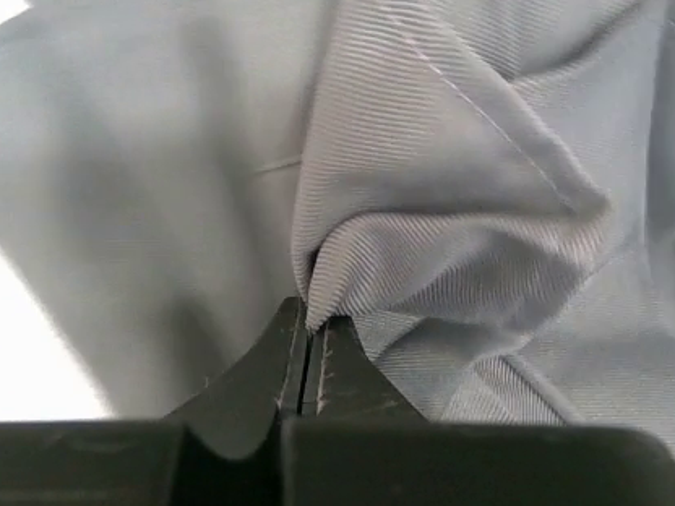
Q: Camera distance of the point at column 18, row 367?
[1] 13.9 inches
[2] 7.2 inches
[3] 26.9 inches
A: [2] 7.2 inches
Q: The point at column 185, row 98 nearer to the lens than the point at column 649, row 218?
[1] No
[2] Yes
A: [2] Yes
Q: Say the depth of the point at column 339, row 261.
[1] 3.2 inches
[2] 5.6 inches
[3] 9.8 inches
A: [2] 5.6 inches
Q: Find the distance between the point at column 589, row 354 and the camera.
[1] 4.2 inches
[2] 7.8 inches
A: [2] 7.8 inches
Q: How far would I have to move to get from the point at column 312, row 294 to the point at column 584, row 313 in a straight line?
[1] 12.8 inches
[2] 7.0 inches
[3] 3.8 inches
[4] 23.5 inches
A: [3] 3.8 inches
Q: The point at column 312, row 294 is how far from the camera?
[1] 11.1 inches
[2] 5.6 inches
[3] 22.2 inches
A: [2] 5.6 inches
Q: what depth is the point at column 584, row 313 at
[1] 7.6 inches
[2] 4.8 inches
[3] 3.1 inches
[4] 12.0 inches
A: [1] 7.6 inches
